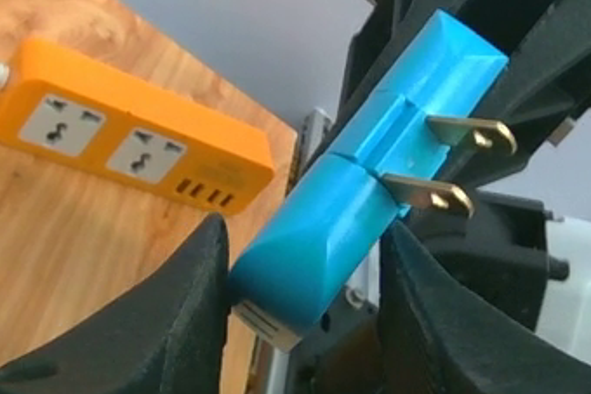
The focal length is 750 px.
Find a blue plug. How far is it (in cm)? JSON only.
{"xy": [367, 179], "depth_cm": 11.9}
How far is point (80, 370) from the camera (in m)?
0.08
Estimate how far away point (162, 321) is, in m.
0.09
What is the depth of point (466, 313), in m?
0.10
